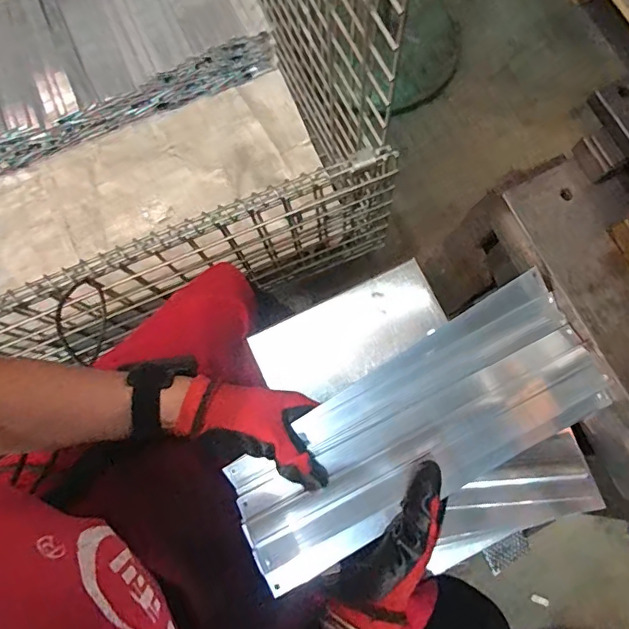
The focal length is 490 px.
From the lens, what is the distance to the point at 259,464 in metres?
0.43

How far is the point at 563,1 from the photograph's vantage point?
3.817 ft

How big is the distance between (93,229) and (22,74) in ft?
1.54

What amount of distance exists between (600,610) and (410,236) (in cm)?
86.1

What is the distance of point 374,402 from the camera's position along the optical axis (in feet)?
1.43

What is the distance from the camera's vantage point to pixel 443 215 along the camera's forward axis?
3.791 ft

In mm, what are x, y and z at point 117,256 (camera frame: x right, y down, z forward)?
(-264, -79, 675)

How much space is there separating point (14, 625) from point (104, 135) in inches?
40.93

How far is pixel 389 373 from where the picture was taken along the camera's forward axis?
0.44 metres

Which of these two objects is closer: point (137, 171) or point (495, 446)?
point (495, 446)

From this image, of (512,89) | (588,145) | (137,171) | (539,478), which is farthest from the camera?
(512,89)

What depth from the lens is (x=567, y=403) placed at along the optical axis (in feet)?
1.35

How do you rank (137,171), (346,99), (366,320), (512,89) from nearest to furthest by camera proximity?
(366,320) → (346,99) → (137,171) → (512,89)

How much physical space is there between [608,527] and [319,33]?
1.07m

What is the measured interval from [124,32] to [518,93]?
955 millimetres

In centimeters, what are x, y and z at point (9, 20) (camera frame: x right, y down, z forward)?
(-65.8, -63.5, 107.5)

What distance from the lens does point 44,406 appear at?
0.39 meters

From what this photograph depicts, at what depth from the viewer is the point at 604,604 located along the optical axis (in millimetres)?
981

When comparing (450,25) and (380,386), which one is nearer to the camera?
(380,386)

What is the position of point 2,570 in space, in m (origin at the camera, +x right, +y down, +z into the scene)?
(-0.149, 0.123, 0.248)

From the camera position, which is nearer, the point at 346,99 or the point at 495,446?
the point at 495,446

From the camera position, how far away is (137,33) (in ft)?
3.89

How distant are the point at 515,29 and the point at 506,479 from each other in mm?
1131
